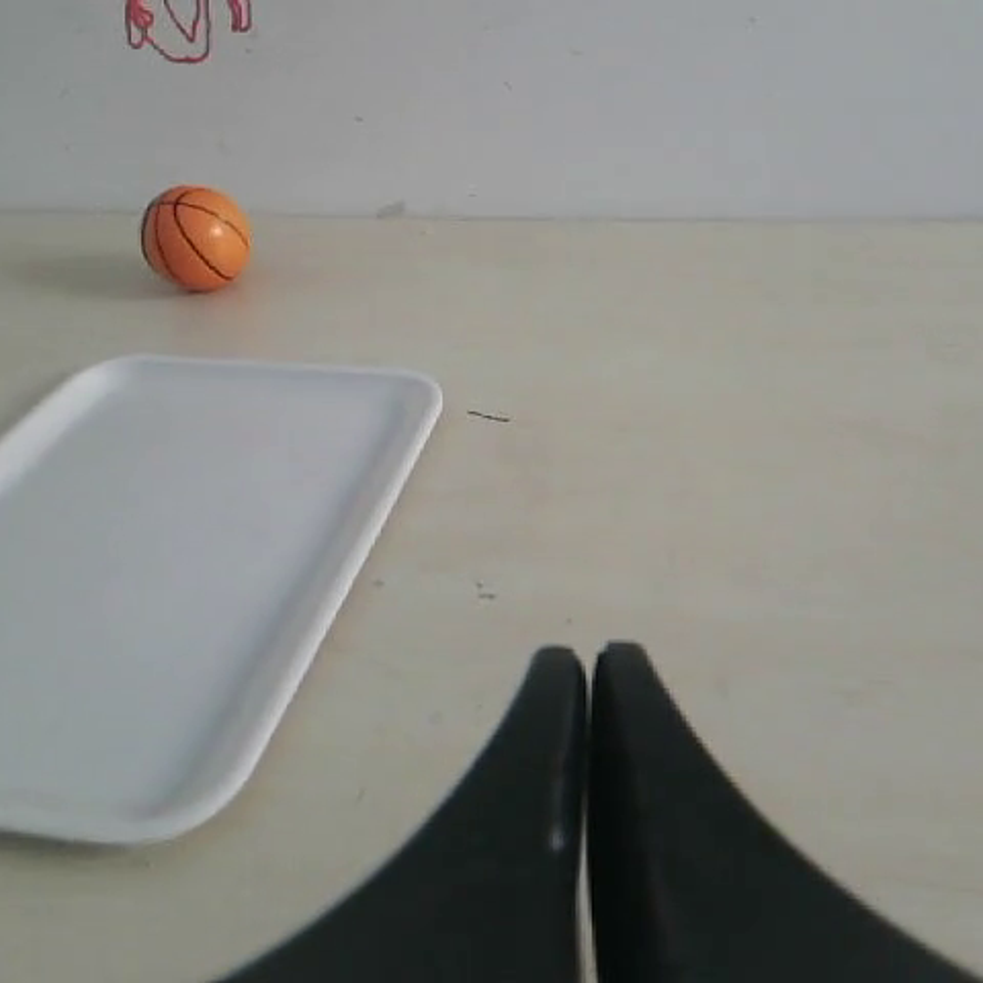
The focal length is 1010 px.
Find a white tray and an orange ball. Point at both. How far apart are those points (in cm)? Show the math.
White tray: at (158, 543), depth ≈ 41.4 cm
Orange ball: at (195, 230), depth ≈ 57.5 cm
Gap across the image ≈ 17.0 cm
Depth gap = 57.5 − 41.4 = 16.1 cm
Distance = √(gap across the image² + depth gap²) = √(17.0² + 16.1²) = 23.4 cm
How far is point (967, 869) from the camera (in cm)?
28.7
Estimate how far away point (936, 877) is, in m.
0.286
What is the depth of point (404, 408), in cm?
48.6
